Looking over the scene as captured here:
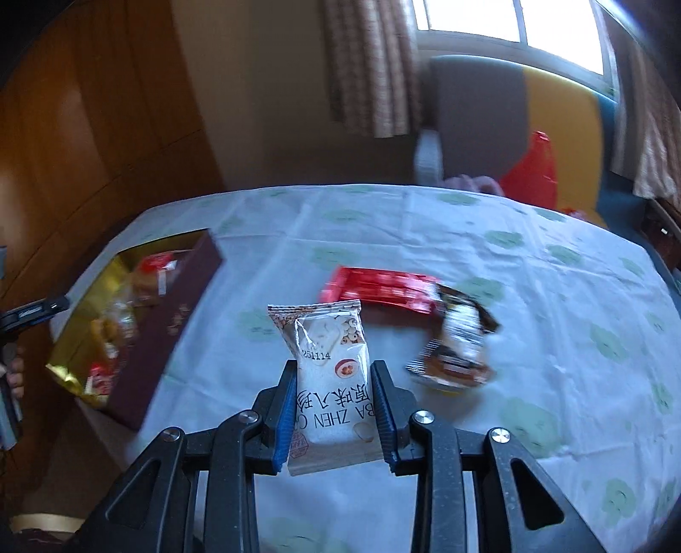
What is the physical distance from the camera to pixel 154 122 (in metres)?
1.012

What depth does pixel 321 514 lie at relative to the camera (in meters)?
0.134

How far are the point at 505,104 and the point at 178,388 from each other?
1197 mm

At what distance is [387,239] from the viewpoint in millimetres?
336

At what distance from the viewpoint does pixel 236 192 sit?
56.1 cm

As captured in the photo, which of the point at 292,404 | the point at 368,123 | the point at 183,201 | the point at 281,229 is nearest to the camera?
the point at 292,404

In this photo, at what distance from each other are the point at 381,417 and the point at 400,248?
26.7cm

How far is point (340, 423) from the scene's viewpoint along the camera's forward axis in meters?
0.094

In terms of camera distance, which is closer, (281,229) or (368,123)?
(281,229)

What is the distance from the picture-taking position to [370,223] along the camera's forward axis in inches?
14.49

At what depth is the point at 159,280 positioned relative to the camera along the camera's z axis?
0.972 ft

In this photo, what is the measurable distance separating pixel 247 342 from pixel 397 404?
202 mm

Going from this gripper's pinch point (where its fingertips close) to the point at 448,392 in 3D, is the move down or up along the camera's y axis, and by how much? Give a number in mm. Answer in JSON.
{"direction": "down", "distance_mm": 40}

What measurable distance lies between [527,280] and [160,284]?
1.534ft

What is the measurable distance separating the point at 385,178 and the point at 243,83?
1.050m

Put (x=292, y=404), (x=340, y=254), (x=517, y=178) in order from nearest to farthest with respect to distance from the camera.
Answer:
(x=292, y=404) → (x=340, y=254) → (x=517, y=178)

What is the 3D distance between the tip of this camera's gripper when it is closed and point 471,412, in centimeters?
12.4

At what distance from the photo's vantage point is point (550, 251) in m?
0.274

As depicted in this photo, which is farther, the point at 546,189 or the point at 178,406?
the point at 546,189

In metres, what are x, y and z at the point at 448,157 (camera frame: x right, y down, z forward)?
(0.442, -0.541, 0.838)

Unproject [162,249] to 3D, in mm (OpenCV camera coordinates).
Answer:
(-290, -80, 365)

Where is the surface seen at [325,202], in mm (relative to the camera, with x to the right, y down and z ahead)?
(-16, -165, 433)

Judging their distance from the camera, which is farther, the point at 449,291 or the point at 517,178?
the point at 517,178

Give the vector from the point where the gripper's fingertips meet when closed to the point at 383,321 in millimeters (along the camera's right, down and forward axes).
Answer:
(45, -13, 117)

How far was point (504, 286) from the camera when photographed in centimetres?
25.0

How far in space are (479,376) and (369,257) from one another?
0.197m

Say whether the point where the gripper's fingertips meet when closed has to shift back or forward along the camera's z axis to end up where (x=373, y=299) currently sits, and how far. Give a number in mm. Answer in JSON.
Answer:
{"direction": "forward", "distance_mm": 122}
